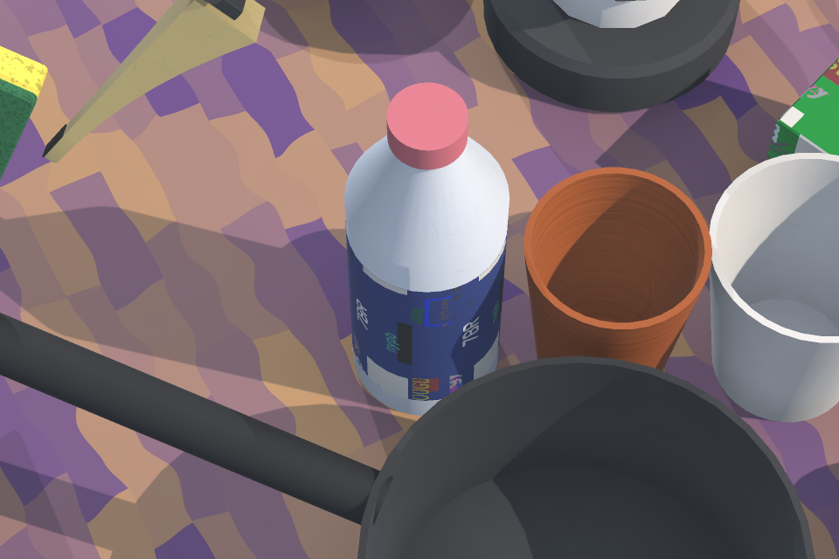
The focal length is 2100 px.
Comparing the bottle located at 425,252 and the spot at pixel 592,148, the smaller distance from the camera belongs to the bottle located at 425,252.
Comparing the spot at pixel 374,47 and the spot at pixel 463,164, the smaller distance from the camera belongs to the spot at pixel 463,164.
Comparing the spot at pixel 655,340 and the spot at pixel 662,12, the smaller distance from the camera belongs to the spot at pixel 655,340.
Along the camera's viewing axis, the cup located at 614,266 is 35.5 inches out.
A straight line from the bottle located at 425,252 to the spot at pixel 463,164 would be 1.5 inches long.
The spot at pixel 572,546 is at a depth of 34.7 inches.
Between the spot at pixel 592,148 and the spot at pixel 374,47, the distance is 4.6 inches.
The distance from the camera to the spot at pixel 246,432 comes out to 31.3 inches.
